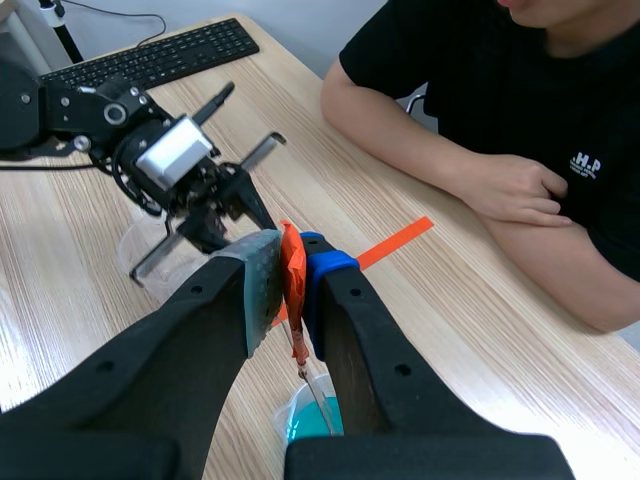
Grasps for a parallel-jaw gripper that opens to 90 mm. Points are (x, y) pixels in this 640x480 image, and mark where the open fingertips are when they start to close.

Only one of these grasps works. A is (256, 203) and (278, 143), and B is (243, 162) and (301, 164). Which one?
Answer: B

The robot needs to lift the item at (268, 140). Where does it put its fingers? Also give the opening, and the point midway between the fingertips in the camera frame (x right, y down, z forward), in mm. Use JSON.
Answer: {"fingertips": [[250, 147], [296, 179]], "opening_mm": 58, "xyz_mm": [-46, -65, 339]}

